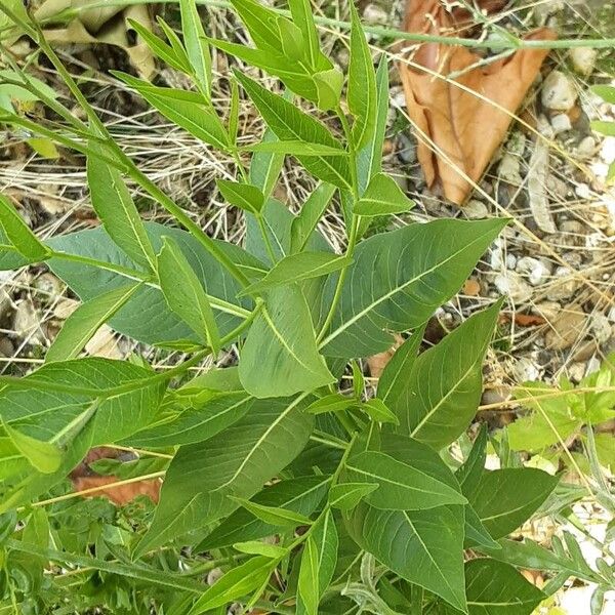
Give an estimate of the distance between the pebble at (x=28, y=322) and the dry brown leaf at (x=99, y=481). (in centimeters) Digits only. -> 11.3
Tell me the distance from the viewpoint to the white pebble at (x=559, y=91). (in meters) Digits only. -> 0.701
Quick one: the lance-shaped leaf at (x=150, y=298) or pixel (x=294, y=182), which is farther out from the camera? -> pixel (x=294, y=182)
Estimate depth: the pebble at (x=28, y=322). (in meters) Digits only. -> 0.726
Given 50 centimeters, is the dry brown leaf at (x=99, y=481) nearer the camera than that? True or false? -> false
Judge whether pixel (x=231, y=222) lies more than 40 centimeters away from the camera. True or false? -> true
